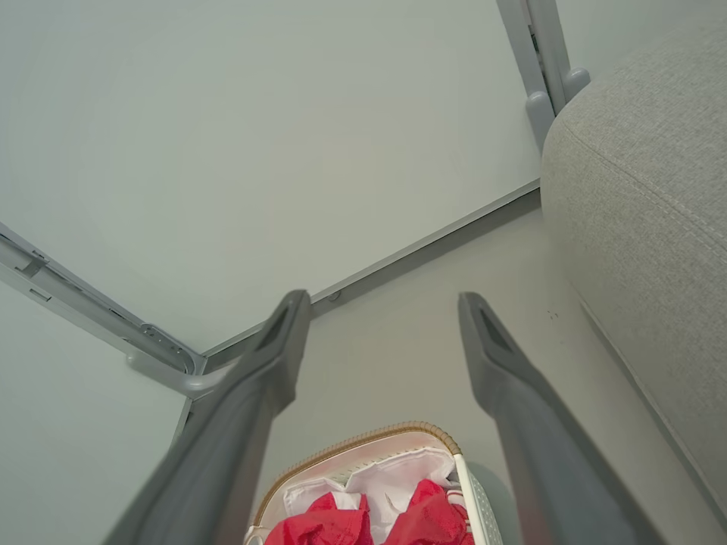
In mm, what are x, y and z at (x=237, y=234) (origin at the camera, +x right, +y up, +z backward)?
(-254, 77, -753)

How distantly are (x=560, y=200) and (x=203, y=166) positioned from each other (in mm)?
577

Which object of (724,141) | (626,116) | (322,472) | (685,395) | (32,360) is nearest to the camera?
(724,141)

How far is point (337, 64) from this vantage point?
571 mm

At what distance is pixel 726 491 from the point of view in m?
0.248

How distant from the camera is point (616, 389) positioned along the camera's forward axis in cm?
47.3

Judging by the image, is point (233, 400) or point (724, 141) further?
point (724, 141)

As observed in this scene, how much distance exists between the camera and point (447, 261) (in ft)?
2.652

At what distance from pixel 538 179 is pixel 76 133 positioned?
0.822 m

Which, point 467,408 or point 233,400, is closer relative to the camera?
point 233,400

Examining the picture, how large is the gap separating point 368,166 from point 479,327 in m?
0.619

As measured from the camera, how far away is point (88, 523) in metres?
0.597

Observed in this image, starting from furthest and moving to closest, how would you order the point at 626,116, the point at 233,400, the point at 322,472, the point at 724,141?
the point at 322,472 > the point at 626,116 > the point at 724,141 > the point at 233,400

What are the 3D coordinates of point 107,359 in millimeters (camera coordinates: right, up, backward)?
(-514, -176, -744)

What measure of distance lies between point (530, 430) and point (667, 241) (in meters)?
0.245

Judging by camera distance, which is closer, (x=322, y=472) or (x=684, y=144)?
(x=684, y=144)

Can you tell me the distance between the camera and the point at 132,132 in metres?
0.615

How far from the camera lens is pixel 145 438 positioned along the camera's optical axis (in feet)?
2.436

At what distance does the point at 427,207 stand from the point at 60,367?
0.742 m

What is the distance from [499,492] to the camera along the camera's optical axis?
469 millimetres

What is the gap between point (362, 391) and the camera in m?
0.706

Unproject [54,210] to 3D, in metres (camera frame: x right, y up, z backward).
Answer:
(-0.586, 0.117, -0.697)

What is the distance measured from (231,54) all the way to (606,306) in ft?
1.966
